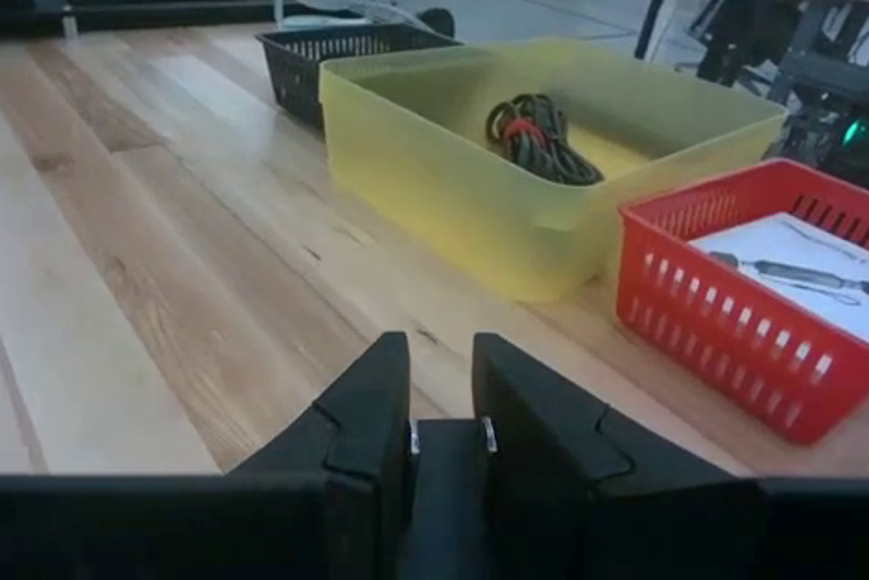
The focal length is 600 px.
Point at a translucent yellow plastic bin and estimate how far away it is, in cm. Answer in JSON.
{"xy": [666, 128], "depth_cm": 44.2}
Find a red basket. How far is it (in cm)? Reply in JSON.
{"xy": [790, 366], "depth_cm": 21.6}
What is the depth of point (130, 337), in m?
0.239
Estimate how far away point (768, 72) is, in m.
3.069
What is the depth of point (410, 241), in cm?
32.5
